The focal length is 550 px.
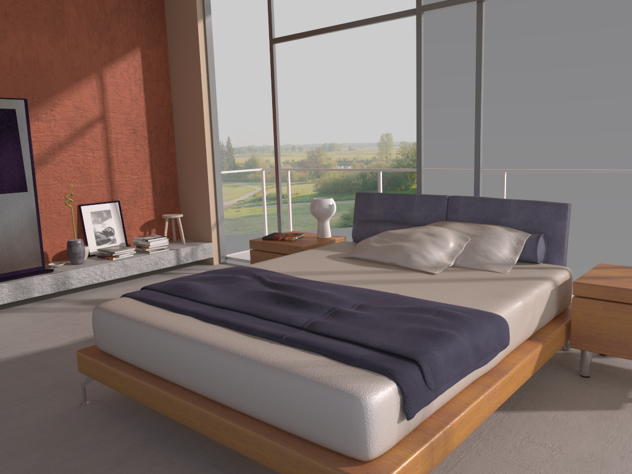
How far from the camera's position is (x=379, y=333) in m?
2.22

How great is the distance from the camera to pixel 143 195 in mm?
6310

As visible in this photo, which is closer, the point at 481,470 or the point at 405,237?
the point at 481,470

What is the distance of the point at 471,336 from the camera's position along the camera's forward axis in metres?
2.24

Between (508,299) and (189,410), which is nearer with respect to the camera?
(189,410)

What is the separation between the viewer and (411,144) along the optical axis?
79.1ft

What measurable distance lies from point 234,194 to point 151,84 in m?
16.9

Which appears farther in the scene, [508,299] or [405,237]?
[405,237]

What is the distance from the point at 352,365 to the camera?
199 centimetres

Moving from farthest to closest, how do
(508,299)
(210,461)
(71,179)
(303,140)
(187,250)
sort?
(303,140)
(187,250)
(71,179)
(508,299)
(210,461)

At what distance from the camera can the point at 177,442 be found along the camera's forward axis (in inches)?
102

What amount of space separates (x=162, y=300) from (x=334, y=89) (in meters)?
21.4

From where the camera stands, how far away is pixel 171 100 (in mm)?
6482

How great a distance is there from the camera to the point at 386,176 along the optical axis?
950 inches

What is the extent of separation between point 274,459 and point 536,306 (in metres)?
1.65

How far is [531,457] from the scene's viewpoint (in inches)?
93.2

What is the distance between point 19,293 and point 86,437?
266 cm

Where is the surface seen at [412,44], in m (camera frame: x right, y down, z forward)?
(4.13, -8.25, 23.40)

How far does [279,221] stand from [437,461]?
4.02 meters

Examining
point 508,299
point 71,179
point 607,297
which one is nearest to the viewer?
point 508,299

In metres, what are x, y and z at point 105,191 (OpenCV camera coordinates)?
(-2.29, -0.50, 5.95)

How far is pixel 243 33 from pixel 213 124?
1746 cm

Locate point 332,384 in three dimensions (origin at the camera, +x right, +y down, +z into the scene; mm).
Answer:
(56, 503, 1869)
